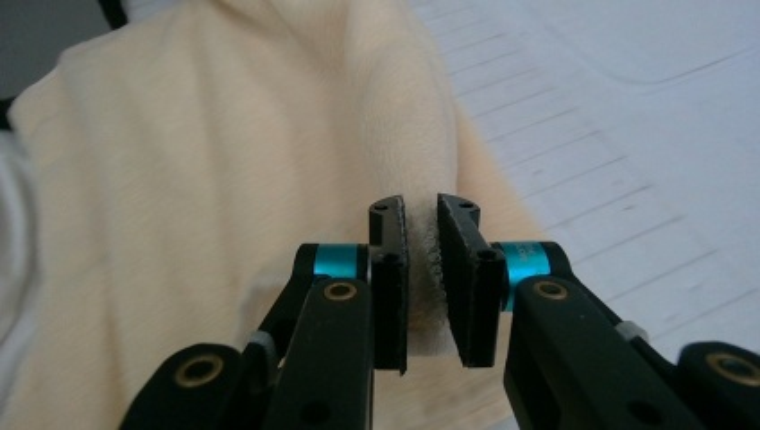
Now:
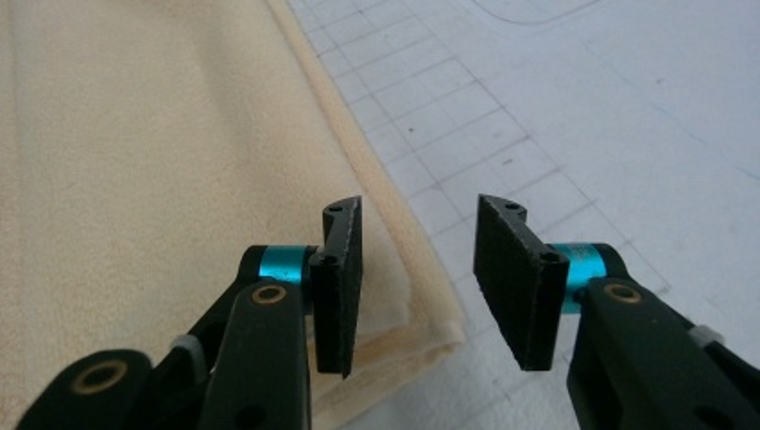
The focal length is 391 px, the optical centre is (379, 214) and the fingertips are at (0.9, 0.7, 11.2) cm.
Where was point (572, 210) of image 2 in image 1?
[694, 256]
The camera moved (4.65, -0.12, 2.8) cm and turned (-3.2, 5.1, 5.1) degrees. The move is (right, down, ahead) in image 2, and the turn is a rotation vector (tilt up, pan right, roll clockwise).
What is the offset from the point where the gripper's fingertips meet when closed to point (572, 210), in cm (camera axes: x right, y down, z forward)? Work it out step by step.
Same point in image 1: (694, 256)
Lens distortion: small
With the camera's turn undone = (694, 256) rotated by (3.2, -5.1, -5.1) degrees = (641, 207)
Disparity in x = 641 - 572 = 69 px
Pixels from centre = 641 - 379 = 262 px
Depth = (focal length * move right - pixels from centre * move ahead) / disparity = (391 * 4.65 - 262 * 2.8) / 69 = (1818.15 - 733.6) / 69 = 1084.55 / 69 = 15.7 cm
Right of the camera = (x - centre x) * depth / focal length = (572 - 379) * 15.7 / 391 = 7.7 cm
Down from the camera = (y - centre y) * depth / focal length = (210 - 214) * 15.7 / 391 = -0.2 cm
Offset = (right, down, depth) - fingertips = (7.7, -0.2, 15.7) - (0.9, 0.7, 11.2) = (6.8, -0.9, 4.5) cm
Between the fingers? no
